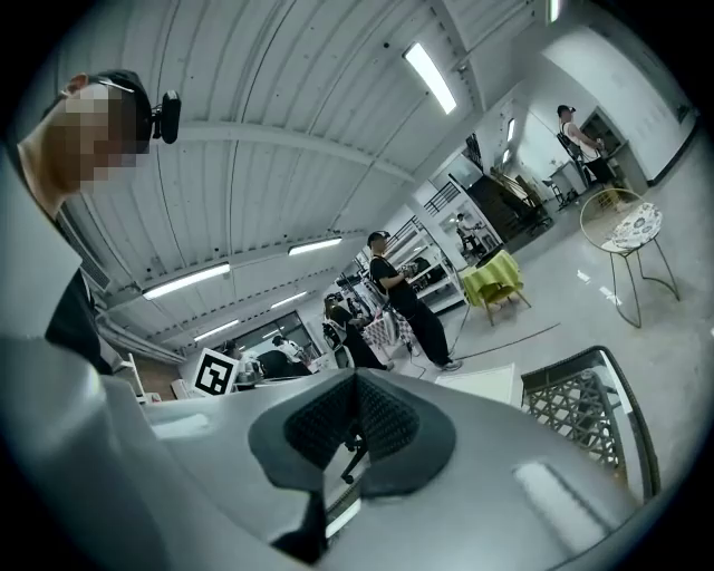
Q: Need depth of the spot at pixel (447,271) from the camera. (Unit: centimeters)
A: 291.6 centimeters
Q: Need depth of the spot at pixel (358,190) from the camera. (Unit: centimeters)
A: 272.6 centimeters
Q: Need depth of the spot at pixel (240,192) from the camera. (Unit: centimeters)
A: 151.6 centimeters
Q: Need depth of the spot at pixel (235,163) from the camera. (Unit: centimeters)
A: 120.6 centimeters
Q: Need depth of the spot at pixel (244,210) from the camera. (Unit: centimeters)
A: 176.8 centimeters
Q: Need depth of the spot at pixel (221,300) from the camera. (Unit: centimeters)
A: 304.5 centimeters
